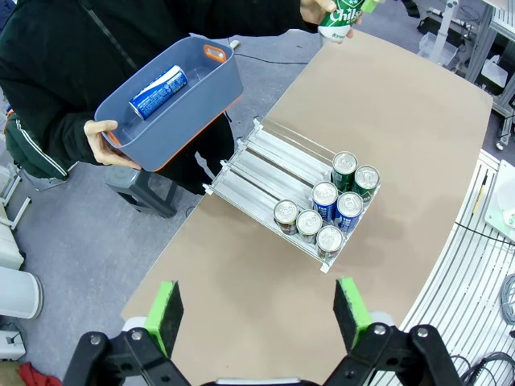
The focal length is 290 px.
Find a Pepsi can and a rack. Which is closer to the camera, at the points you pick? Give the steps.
Pepsi can: at (349, 207), depth: about 53.8 cm
Rack: at (276, 165), depth: about 75.5 cm
Comparison: 53.8 < 75.5
Answer: Pepsi can
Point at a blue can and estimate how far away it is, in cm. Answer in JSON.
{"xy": [153, 96], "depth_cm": 55.9}
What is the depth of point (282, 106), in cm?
81.5
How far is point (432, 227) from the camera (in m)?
0.616
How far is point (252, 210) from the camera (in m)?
0.725
